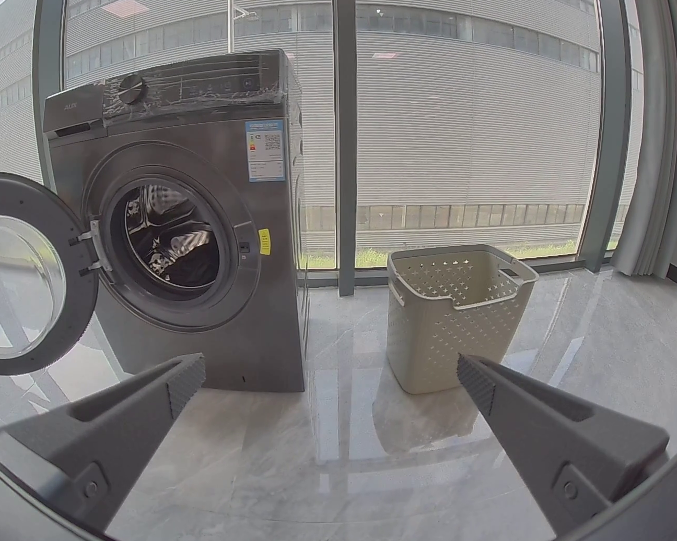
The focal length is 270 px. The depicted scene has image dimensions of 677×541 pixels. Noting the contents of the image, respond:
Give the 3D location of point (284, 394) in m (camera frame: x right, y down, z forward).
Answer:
(-0.148, 0.355, 0.748)

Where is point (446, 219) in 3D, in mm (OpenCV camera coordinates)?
(488, -216, 1164)

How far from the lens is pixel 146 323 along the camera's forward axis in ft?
2.007

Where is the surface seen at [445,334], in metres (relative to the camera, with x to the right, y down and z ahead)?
(0.251, 0.155, 0.628)

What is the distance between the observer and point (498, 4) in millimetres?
697

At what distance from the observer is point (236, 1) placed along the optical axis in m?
0.697

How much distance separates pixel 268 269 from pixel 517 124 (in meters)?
1.208

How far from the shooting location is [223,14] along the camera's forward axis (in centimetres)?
71.8

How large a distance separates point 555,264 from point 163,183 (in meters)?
1.801

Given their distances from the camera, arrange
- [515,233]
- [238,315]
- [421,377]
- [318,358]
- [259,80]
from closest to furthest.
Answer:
1. [259,80]
2. [238,315]
3. [421,377]
4. [318,358]
5. [515,233]

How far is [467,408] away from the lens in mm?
691

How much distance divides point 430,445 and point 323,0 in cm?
148.9

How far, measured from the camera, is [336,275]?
4.162ft

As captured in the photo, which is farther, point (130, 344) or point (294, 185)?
point (130, 344)

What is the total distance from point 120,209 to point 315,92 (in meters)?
0.807

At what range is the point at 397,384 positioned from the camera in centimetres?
78.3

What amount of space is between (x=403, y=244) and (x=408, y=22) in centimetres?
92.3

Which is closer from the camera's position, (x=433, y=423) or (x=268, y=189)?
(x=268, y=189)

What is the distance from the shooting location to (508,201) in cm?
114.4

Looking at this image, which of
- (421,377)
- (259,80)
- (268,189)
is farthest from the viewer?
(421,377)

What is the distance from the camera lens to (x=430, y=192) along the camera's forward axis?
3.590 feet

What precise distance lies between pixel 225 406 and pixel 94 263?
1.648 feet
